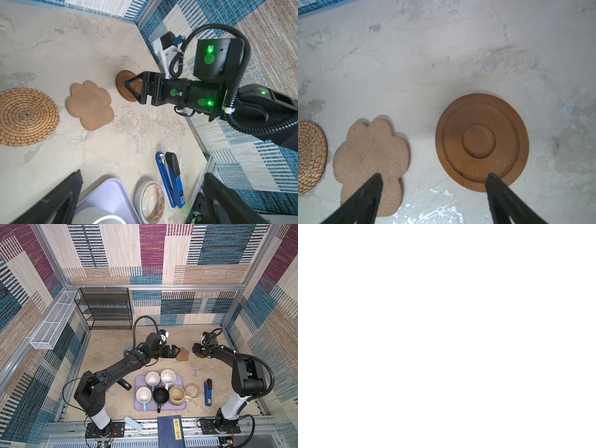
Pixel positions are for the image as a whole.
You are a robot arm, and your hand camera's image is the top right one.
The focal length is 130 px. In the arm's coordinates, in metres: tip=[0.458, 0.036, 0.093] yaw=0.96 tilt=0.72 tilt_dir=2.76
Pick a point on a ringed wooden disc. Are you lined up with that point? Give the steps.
Ringed wooden disc: pixel (482, 141)
Spot straight below the gripper: (442, 166)
Gap right in the image: about 0.050 m
Gap up in the image: about 0.029 m
Image right, in the arm's axes = (cos(yaw), sin(yaw)) = (cos(0.96), sin(0.96)) = (0.574, 0.819)
Image up, in the arm's axes = (-sin(yaw), cos(yaw)) = (-0.819, 0.574)
Move = gap right * image right + gap up * image up = 0.050 * (0.574, 0.819) + 0.029 * (-0.819, 0.574) = (0.005, 0.058) m
Goal = tip + move = (0.458, 0.036) + (0.005, 0.058) = (0.463, 0.094) m
Distance to move = sqrt(0.005^2 + 0.058^2) = 0.058 m
Lined up (within 0.02 m)? 0.058 >= 0.02, so no
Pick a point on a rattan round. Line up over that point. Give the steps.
Rattan round: pixel (298, 158)
Spot straight below the gripper: (442, 166)
Gap right in the image: about -0.235 m
Gap up in the image: about 0.004 m
Image right, in the arm's axes = (cos(yaw), sin(yaw)) = (cos(0.96), sin(0.96)) = (0.574, 0.819)
Image up, in the arm's axes = (-sin(yaw), cos(yaw)) = (-0.819, 0.574)
Move = gap right * image right + gap up * image up = -0.235 * (0.574, 0.819) + 0.004 * (-0.819, 0.574) = (-0.138, -0.190) m
Goal = tip + move = (0.458, 0.036) + (-0.138, -0.190) = (0.320, -0.154) m
Distance to move = sqrt((-0.138)^2 + (-0.190)^2) = 0.235 m
Lined up before moving (within 0.02 m)? 0.235 >= 0.02, so no
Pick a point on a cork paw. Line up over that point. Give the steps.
Cork paw: pixel (371, 155)
Spot straight below the gripper: (442, 166)
Gap right in the image: about -0.102 m
Gap up in the image: about 0.011 m
Image right, in the arm's axes = (cos(yaw), sin(yaw)) = (cos(0.96), sin(0.96)) = (0.574, 0.819)
Image up, in the arm's axes = (-sin(yaw), cos(yaw)) = (-0.819, 0.574)
Move = gap right * image right + gap up * image up = -0.102 * (0.574, 0.819) + 0.011 * (-0.819, 0.574) = (-0.068, -0.077) m
Goal = tip + move = (0.458, 0.036) + (-0.068, -0.077) = (0.390, -0.041) m
Distance to move = sqrt((-0.068)^2 + (-0.077)^2) = 0.103 m
Lined up before moving (within 0.02 m)? 0.103 >= 0.02, so no
